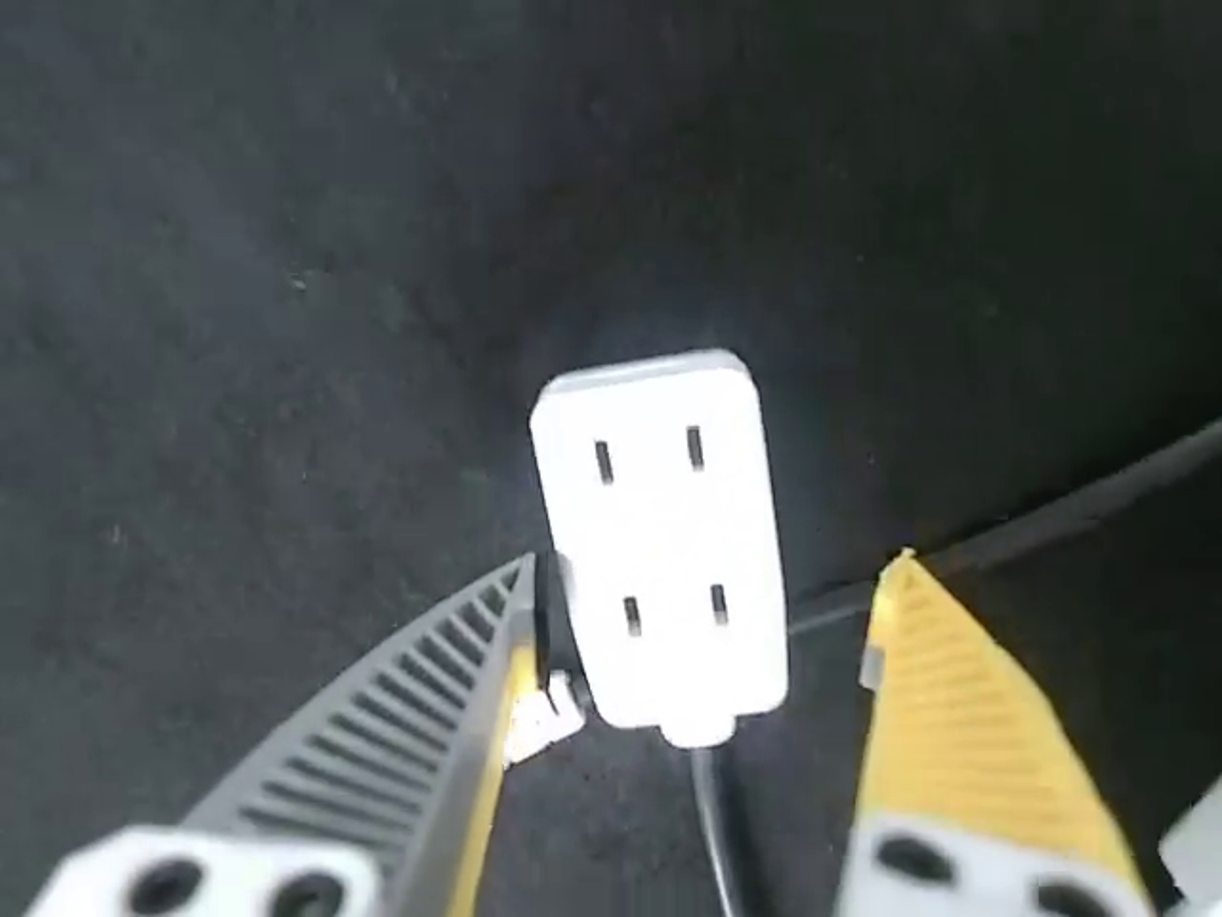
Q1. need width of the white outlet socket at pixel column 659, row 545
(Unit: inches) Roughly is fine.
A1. 1 in

